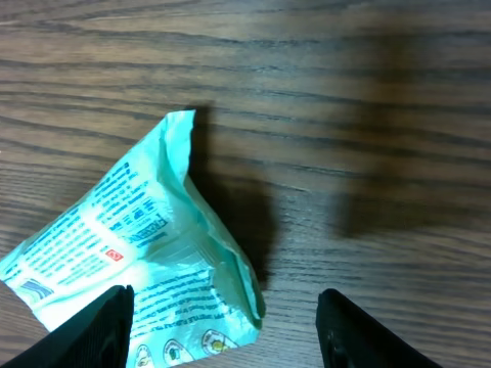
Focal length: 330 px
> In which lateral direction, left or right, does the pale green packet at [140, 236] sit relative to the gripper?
left
